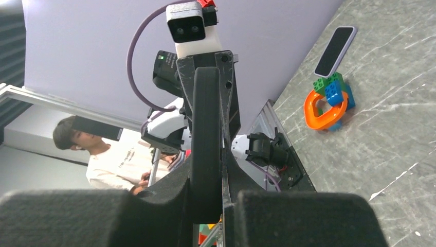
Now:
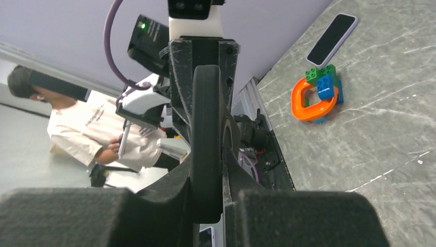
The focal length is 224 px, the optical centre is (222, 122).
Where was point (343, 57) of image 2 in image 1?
[348, 65]
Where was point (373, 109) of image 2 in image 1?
[385, 107]
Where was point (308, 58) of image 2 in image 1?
[316, 72]
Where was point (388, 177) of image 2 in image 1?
[414, 171]
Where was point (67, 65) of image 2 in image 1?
[102, 108]
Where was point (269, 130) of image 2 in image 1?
[289, 146]
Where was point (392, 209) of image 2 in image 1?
[424, 205]
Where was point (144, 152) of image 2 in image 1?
hidden
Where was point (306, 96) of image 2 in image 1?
[319, 107]
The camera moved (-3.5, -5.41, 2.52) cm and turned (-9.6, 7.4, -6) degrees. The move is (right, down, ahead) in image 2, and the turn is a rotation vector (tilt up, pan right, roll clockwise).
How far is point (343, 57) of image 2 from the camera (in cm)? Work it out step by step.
In image 1: (348, 65)
Lens distortion: small
Corrected for the turn = (348, 65) rotated by (9.6, -7.4, 6) degrees = (325, 40)
Disparity in x = 325 - 343 = -18 px
Pixels from centre = 325 - 222 = 103 px
Depth = (focal length × move right - pixels from centre × move ahead) / disparity = (224 × (-3.5) - 103 × 2.52) / (-18) = (-784 - 259.56) / (-18) = -1043.56 / (-18) = 58.0 cm
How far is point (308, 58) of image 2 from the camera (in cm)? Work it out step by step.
In image 1: (316, 72)
Lens distortion: small
Corrected for the turn = (316, 72) rotated by (9.6, -7.4, 6) degrees = (294, 43)
Disparity in y = 43 - 58 = -15 px
Pixels from centre = 43 - 122 = -79 px
Depth = (focal length × move down - pixels from centre × move ahead) / disparity = (224 × (-5.41) - (-79) × 2.52) / (-15) = (-1211.84 - (-199.08)) / (-15) = -1012.76 / (-15) = 67.5 cm
